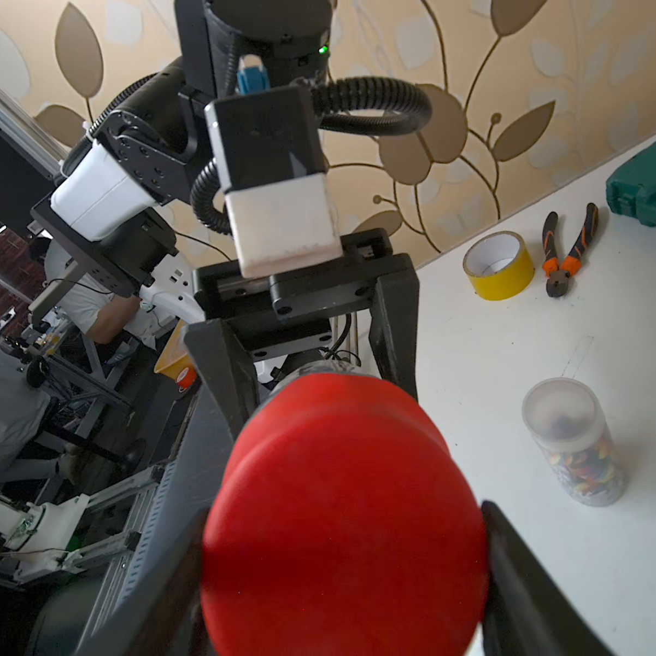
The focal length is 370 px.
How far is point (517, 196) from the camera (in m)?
0.697
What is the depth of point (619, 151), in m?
0.643
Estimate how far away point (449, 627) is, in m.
0.075
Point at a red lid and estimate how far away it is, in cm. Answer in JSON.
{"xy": [346, 543], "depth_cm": 7.4}
